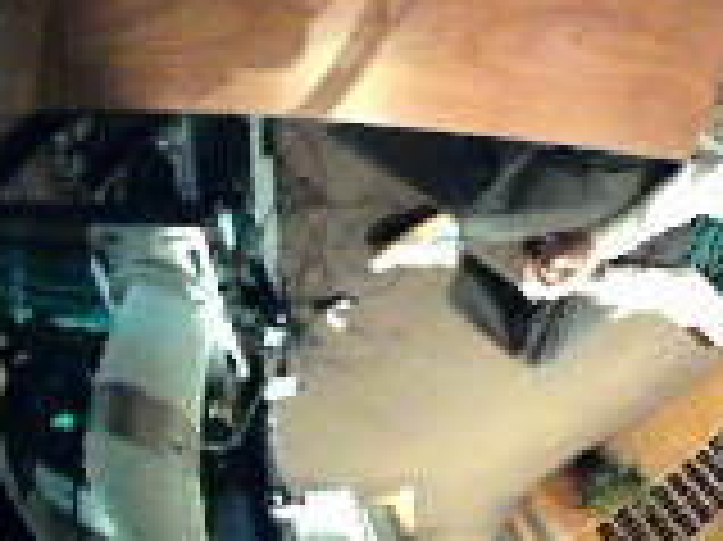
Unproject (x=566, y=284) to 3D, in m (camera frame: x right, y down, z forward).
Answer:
(0.376, 0.041, 0.579)

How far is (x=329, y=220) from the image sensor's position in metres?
1.146

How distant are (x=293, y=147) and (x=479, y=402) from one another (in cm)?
181.1

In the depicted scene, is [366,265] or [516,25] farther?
[366,265]

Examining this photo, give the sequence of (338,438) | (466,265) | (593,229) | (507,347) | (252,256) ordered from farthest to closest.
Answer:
(338,438) → (466,265) → (507,347) → (252,256) → (593,229)

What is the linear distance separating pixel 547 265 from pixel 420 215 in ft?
2.085

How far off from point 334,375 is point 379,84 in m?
1.573

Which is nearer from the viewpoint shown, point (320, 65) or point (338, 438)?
point (320, 65)

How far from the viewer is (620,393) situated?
271.3cm

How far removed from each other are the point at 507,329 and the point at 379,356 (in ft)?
2.653

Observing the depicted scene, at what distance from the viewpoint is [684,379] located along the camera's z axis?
10.539ft

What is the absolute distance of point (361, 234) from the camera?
119.2cm

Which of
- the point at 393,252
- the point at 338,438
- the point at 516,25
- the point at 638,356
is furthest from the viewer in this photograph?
the point at 638,356

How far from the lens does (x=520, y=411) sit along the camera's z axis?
90.56 inches

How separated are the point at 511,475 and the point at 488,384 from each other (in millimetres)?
2057

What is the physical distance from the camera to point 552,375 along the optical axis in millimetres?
2098

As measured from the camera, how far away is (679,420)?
125.27 inches

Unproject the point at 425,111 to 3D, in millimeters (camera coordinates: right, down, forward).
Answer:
(34, -100, 206)

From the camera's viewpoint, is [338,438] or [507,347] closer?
[507,347]

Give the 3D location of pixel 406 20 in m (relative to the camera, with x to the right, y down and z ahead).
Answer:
(0.013, -0.141, 0.170)

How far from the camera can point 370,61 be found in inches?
7.32

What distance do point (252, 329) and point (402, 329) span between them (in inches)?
32.16

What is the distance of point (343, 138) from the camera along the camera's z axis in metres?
0.676
